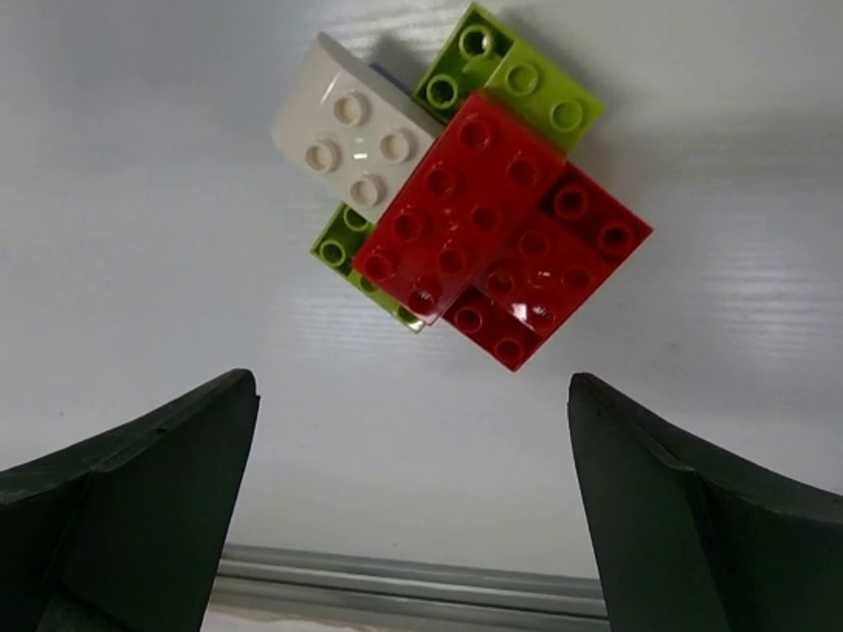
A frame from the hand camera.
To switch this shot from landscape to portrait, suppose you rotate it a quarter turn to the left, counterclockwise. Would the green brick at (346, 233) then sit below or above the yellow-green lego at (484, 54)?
below

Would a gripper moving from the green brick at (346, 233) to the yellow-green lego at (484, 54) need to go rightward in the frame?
yes

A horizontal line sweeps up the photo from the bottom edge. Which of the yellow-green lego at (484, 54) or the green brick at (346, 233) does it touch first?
the green brick

